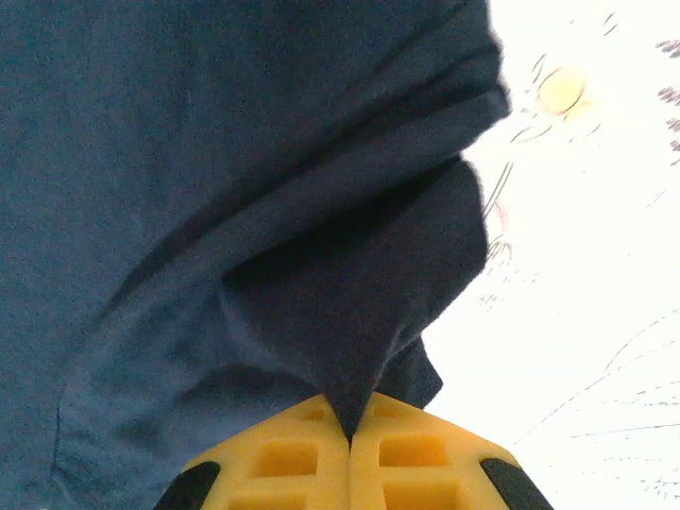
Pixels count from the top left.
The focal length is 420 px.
Q: What's the distance to the surface at (530, 242) from the camera position?
A: Approximately 11.8 centimetres.
Q: How far is the surface at (530, 242) to the surface at (384, 210)?
A: Approximately 4.3 centimetres.
Q: I want to know how far the surface at (147, 134) is from the camera.
A: Approximately 12.9 centimetres.
Q: From the viewpoint of this shot, is the surface at (384, 210) under 17 centimetres away? (Y/N)
A: Y.
Q: How far off is the surface at (634, 449) from whoever took this picture?
A: Approximately 12.6 centimetres.
